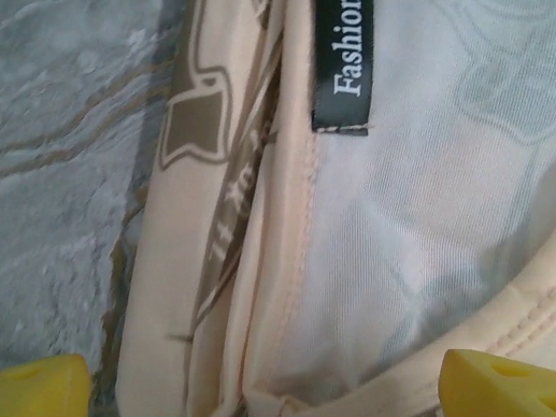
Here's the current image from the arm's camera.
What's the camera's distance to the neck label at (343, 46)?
~10.6 centimeters

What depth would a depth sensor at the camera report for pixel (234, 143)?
~10.9 centimeters

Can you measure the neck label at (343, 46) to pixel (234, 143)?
~3.6 centimeters

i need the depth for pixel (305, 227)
~11.0 centimeters

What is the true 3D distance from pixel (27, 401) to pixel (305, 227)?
~7.1 centimeters

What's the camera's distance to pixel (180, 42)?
~11.1 centimeters

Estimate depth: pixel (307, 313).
~11.1 centimeters

